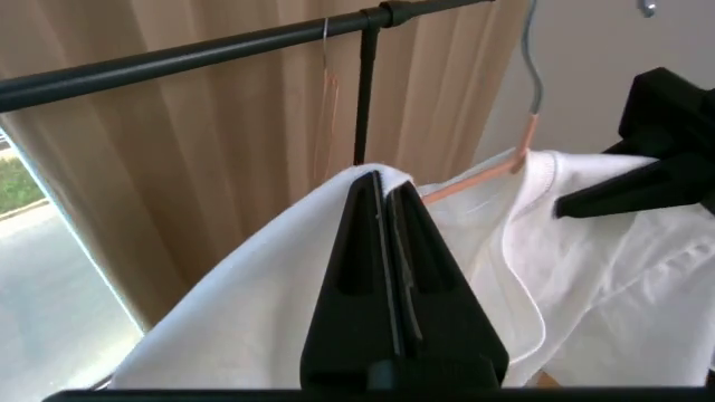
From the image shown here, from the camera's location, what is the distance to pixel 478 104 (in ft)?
4.54

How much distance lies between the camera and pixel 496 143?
1534 millimetres

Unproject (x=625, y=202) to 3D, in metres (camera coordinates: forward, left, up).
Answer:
(0.234, -0.173, -0.002)

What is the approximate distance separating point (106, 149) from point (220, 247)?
36.6cm

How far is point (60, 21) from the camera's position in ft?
1.49

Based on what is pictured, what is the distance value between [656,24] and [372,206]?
133.1cm

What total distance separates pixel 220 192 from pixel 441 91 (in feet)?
2.48

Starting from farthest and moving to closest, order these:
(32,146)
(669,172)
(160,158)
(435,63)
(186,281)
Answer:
(435,63) > (186,281) > (160,158) > (32,146) > (669,172)

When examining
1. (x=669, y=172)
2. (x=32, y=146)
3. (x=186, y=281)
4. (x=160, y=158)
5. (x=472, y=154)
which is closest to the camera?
(x=669, y=172)

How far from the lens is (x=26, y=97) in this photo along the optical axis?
13.16 inches

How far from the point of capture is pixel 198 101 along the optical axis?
637mm

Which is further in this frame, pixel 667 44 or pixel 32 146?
pixel 667 44

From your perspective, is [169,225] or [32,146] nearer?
[32,146]

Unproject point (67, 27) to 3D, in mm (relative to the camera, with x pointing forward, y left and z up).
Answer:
(462, 368, 220)

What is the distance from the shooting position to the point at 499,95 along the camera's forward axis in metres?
1.43

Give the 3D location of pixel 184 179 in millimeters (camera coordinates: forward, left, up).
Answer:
(698, 328, 41)

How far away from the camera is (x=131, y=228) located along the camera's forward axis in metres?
0.66

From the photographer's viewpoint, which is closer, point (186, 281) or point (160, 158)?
point (160, 158)

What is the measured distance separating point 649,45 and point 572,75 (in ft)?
0.70

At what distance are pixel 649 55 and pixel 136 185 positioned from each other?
4.531 feet

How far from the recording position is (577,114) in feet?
4.21

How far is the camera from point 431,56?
1034 mm

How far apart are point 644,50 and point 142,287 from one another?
1456mm
